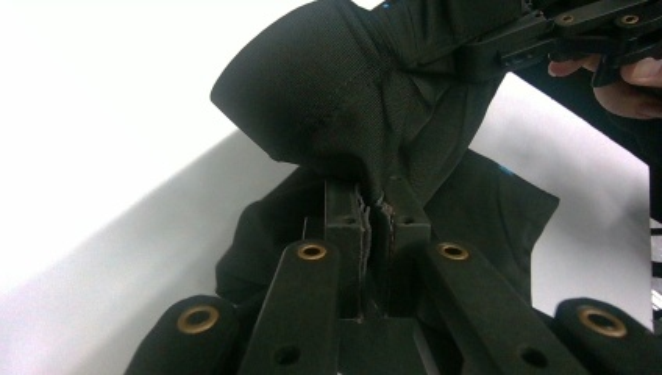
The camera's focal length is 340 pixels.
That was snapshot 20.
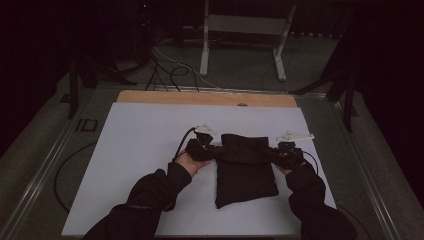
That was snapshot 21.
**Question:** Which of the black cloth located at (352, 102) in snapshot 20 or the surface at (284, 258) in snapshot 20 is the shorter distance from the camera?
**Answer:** the surface at (284, 258) in snapshot 20

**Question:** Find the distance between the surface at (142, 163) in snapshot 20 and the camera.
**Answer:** 18.9 cm

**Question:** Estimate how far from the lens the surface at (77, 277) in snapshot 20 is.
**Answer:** 15.3 cm

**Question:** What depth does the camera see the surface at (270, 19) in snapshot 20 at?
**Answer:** 29.9 cm

